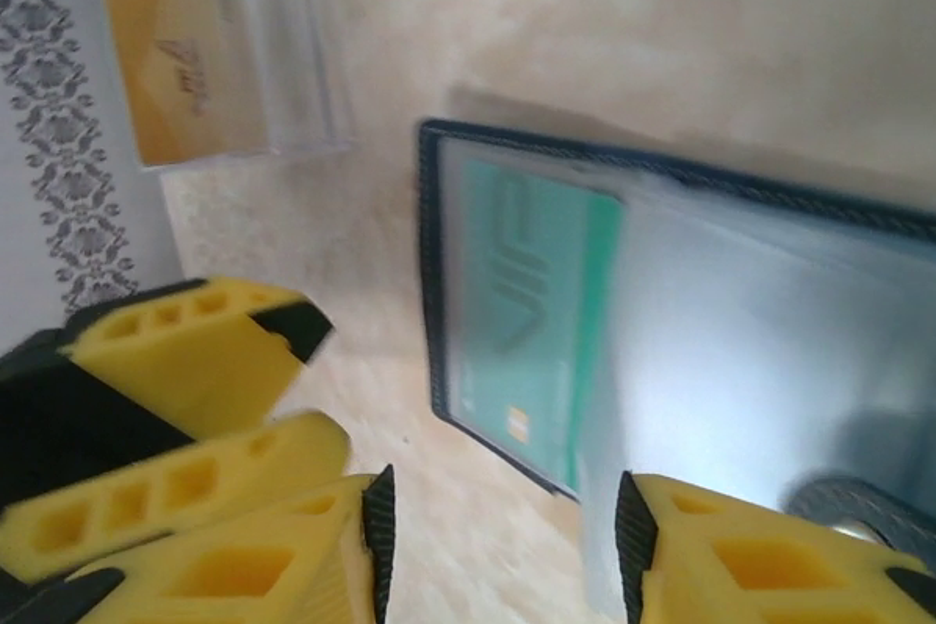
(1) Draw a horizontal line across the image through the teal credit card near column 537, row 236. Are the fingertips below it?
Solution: yes
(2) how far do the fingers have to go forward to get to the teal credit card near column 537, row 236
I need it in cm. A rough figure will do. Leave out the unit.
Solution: 8
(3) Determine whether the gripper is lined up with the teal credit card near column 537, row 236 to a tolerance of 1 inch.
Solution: yes
